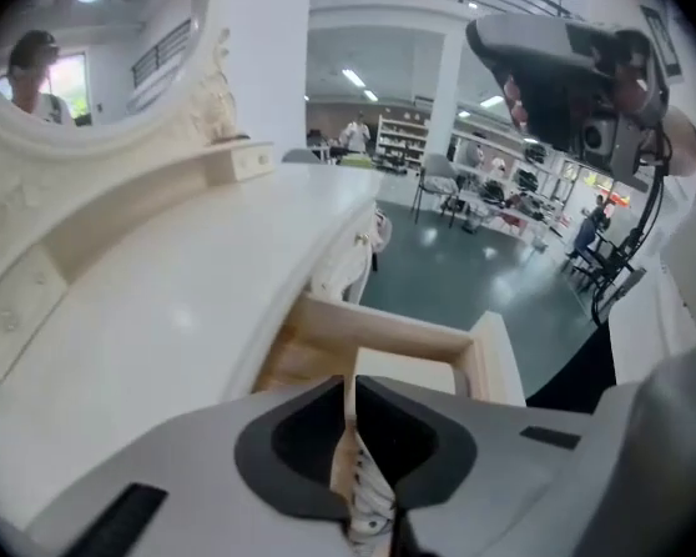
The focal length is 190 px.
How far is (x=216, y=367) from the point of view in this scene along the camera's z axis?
0.093 metres

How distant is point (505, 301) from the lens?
4.222 feet

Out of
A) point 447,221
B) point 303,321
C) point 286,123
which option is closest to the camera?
point 303,321

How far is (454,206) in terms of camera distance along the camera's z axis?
237.2 cm

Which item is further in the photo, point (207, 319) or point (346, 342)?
point (346, 342)

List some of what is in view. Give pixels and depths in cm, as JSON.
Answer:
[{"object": "drawer", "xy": [494, 359], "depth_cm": 17.0}]

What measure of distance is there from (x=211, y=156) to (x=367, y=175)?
1.306 ft

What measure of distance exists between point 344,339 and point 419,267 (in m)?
1.452

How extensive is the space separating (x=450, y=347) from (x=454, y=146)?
10.048ft

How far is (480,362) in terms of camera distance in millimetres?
188

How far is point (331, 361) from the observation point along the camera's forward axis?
0.801 feet

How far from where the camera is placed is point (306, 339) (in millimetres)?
256

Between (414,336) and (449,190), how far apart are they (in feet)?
7.295

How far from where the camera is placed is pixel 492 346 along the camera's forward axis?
7.10 inches

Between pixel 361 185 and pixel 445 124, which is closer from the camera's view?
pixel 361 185

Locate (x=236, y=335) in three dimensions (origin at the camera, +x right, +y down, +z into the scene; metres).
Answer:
(-0.073, 0.037, 0.111)

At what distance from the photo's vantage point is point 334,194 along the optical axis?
0.331m

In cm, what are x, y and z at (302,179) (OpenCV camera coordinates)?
(-10.7, -23.5, 41.3)
